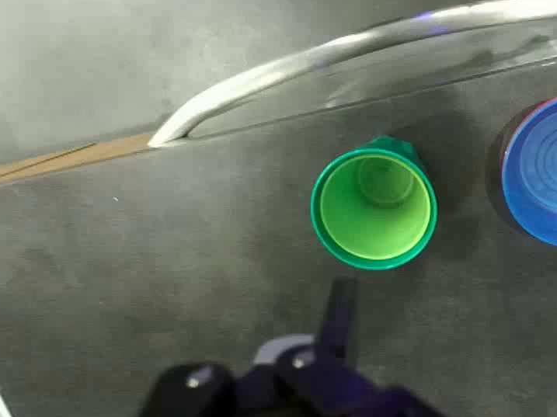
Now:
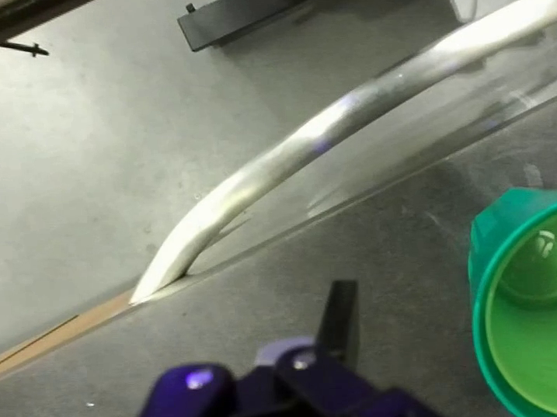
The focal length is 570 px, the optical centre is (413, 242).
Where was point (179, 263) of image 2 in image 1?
[186, 126]
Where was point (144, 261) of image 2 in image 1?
[156, 113]
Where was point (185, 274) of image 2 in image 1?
[186, 135]
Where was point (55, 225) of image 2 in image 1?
[88, 62]
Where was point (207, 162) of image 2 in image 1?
[227, 40]
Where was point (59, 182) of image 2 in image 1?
[98, 25]
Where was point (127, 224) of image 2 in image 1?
[150, 76]
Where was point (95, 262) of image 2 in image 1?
[117, 103]
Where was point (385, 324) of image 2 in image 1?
[298, 196]
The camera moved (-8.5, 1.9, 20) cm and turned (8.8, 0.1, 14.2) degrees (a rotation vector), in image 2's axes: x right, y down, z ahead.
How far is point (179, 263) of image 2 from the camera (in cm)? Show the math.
In image 1: (186, 126)
Lens distortion: small
Corrected for the turn = (186, 126) rotated by (-8.8, -0.1, -14.2) degrees = (177, 272)
Disparity in y = 272 - 263 = 9 px, too small to triangulate
Depth ≈ 38.2 cm
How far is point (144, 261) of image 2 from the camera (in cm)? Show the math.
In image 1: (156, 113)
Lens distortion: small
Corrected for the turn = (156, 113) rotated by (-8.8, -0.1, -14.2) degrees = (146, 267)
Disparity in y = 267 - 261 = 6 px, too small to triangulate
Depth ≈ 115.0 cm
